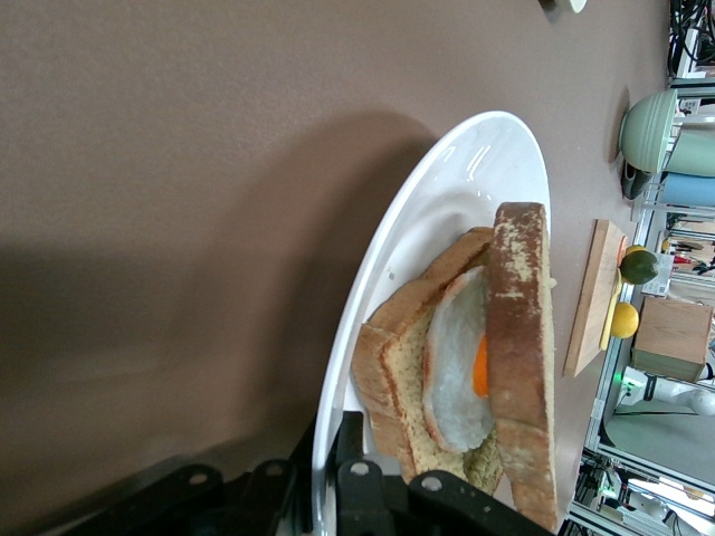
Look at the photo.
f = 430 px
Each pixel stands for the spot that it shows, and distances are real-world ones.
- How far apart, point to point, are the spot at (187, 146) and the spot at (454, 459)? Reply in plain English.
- It comes to 18.0 centimeters.
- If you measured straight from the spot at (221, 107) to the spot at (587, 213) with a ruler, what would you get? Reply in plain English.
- It's about 54.8 centimeters.
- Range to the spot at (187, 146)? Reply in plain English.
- Close to 10.5 centimeters.
